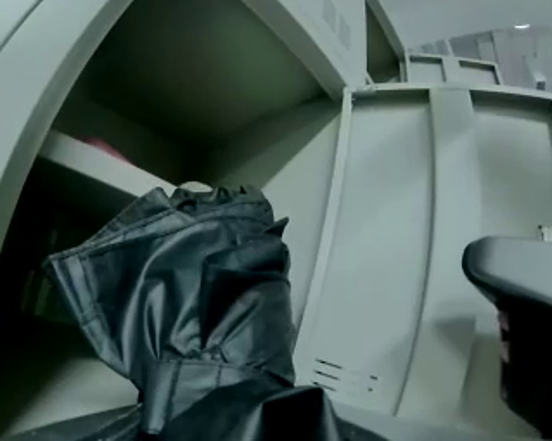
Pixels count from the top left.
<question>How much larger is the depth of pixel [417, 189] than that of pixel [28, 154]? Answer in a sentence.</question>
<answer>The gap is 16.5 cm.</answer>
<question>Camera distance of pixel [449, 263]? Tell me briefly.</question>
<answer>Approximately 21.5 cm.</answer>
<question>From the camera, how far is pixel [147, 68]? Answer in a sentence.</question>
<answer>I'd say 36.2 cm.</answer>
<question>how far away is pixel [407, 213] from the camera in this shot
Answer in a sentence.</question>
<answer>Its depth is about 25.4 cm.</answer>
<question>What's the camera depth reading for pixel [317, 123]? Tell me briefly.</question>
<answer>Approximately 35.6 cm.</answer>
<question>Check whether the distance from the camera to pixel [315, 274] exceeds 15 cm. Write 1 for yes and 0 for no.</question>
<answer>1</answer>
